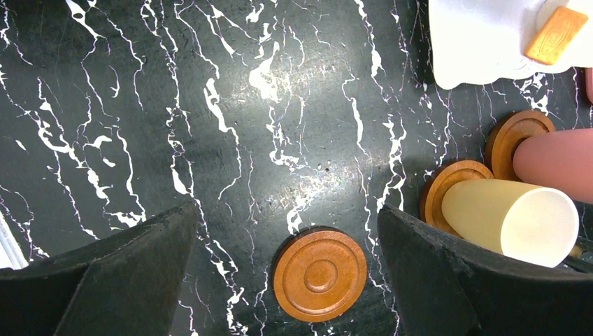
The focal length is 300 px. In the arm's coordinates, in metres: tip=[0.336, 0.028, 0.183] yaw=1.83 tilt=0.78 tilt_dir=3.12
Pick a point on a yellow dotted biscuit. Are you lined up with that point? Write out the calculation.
Yellow dotted biscuit: pixel (565, 24)
Going straight down, the gripper lands at: (245, 166)
Offset right in the picture ≈ 0.358 m
Offset up in the picture ≈ 0.157 m
Picture right, in the arm's axes = (cos(yaw), sin(yaw)) = (cos(1.83), sin(1.83)) = (-0.256, 0.967)
Picture up, in the arm's axes = (-sin(yaw), cos(yaw)) = (-0.967, -0.256)
Move = offset right × picture right + offset up × picture up = 0.358 × (-0.256, 0.967) + 0.157 × (-0.967, -0.256) = (-0.243, 0.306) m
New position = tip + move = (0.336, 0.028) + (-0.243, 0.306) = (0.093, 0.334) m
Distance to move = √((-0.243)² + 0.306²) = 0.391 m
Lined up (within 0.02 m)? 0.391 ≥ 0.02, so no
